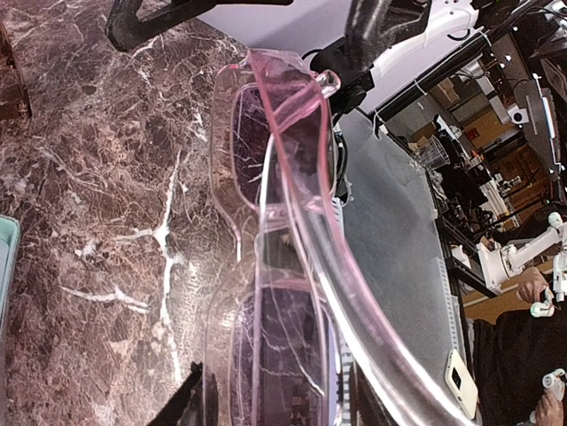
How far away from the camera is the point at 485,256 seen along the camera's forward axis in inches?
30.74

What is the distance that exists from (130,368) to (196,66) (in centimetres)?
38.2

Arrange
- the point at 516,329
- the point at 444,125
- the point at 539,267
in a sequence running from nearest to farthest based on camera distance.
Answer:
the point at 516,329 → the point at 539,267 → the point at 444,125

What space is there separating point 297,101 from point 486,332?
0.967m

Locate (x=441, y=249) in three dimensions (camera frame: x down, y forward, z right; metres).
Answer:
(0.085, 0.651, 0.395)

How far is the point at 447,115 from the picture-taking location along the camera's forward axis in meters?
4.342

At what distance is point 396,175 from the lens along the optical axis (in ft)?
2.132

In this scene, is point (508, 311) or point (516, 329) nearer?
point (516, 329)

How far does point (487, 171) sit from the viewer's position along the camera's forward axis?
320.0 centimetres

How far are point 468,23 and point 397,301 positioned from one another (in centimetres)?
42.7

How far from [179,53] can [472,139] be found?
528.2 cm

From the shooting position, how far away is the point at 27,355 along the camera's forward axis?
14.3 centimetres

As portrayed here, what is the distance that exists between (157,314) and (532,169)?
214.40 inches

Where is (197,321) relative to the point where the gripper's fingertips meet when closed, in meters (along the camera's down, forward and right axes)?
(0.036, 0.147, -0.069)

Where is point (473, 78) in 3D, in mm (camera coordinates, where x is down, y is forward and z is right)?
(-310, 548, 452)

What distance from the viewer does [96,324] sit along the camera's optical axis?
18.7cm

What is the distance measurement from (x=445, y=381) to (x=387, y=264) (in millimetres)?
255

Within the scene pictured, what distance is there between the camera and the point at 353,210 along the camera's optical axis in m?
0.461

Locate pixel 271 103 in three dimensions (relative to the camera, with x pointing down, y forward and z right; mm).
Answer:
(-39, 102, -2)

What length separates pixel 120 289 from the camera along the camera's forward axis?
210 mm

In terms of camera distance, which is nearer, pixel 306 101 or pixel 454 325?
pixel 306 101

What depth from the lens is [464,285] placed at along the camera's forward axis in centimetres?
70.0

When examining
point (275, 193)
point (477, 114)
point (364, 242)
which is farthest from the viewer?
point (477, 114)

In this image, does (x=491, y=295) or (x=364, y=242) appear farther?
(x=491, y=295)

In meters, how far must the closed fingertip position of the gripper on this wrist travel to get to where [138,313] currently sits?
0.163

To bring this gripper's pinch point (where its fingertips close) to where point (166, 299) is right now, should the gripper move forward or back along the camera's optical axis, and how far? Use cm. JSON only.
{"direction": "forward", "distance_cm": 14.0}

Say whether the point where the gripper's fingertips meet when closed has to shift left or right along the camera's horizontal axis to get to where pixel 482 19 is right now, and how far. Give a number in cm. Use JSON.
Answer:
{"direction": "right", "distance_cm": 28.8}
